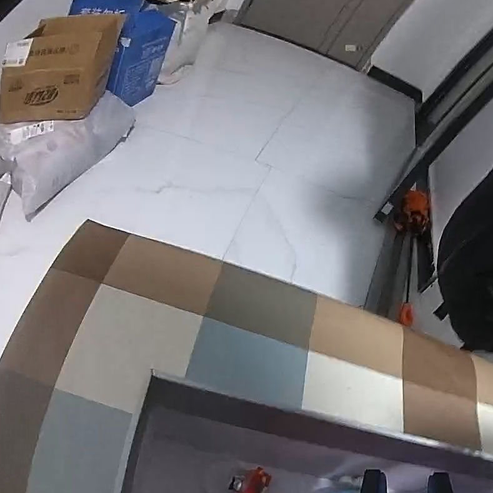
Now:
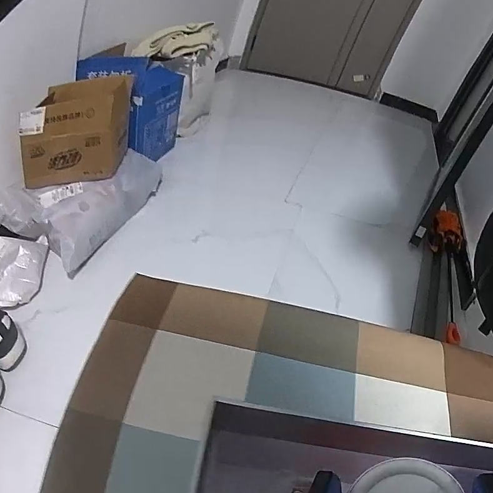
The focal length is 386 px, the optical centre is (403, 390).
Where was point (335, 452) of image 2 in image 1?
[276, 439]
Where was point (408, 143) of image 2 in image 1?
[388, 118]
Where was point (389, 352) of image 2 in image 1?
[346, 331]
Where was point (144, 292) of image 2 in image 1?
[92, 241]
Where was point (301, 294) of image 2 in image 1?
[257, 258]
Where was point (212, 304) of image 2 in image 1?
[162, 260]
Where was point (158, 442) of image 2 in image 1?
[89, 412]
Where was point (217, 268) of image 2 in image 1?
[176, 222]
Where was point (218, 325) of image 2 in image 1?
[166, 284]
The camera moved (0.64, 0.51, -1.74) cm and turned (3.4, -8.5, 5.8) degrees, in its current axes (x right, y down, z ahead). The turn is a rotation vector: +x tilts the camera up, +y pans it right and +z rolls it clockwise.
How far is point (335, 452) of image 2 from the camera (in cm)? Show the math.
Match in image 1: (276, 439)
Lens distortion: too large to triangulate
Depth by eye ≈ 16.6 cm
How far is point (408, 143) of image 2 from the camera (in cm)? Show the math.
Match in image 1: (388, 118)
Lens distortion: too large to triangulate
Depth by eye ≈ 154.4 cm
